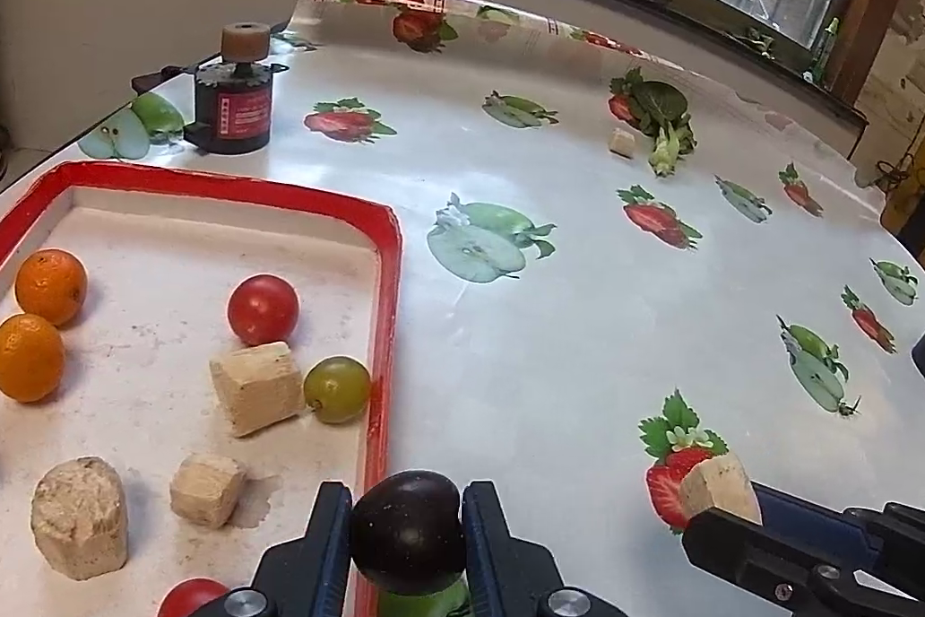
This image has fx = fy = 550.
> Depth from the camera, the dark jar as reference: is the dark plum farther or closer?
closer
> Someone wants to drag the fruit-printed cloth at (567,351) to the green grape. Do they drag it right or left in the picture?
left
> Where is the tomato at (263,308) relative to the fruit-printed cloth at (567,351) in the image, left or right?
left
> To drag the tomato at (263,308) across to the dark jar, does it go up or down in the image?
up
> If the robot picked up the dark jar and carried it to the green grape, would that object end up farther from the camera or closer to it than where it started?
closer
> If you use the red tray at (385,325) as a reference, is the dark jar on the left or the right in the photo?
left
